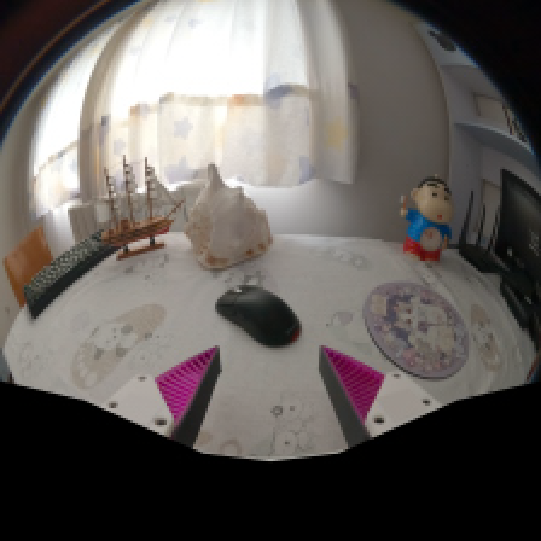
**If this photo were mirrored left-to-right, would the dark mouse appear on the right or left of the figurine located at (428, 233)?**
right

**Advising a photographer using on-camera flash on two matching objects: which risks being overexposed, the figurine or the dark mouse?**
the dark mouse

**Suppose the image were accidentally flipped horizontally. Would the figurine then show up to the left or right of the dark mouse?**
left

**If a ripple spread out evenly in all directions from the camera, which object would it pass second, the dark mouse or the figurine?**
the figurine

